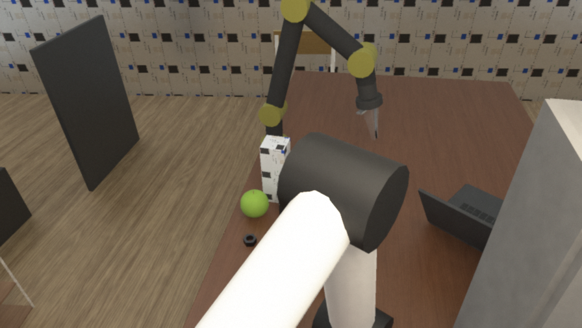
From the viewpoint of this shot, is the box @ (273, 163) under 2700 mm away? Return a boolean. true
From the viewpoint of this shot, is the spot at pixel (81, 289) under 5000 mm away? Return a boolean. true
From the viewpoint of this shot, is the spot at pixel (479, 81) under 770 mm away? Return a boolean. false
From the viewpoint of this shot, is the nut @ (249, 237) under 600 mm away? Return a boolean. false
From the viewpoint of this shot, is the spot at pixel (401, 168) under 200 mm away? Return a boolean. false
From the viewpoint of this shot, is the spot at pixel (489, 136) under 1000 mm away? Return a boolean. false
